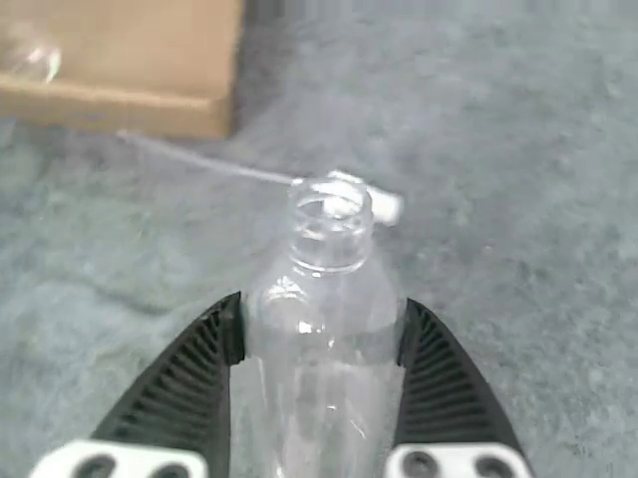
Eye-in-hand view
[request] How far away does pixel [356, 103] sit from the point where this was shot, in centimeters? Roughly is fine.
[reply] 26 centimeters.
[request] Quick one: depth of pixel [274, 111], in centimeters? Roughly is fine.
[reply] 26 centimeters.
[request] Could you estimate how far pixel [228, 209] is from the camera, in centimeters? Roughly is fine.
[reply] 25 centimeters.
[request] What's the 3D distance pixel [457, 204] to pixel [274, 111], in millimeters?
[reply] 118 millimeters.
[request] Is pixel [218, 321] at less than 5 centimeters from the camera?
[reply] Nope.
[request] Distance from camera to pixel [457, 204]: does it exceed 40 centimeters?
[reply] Nope.
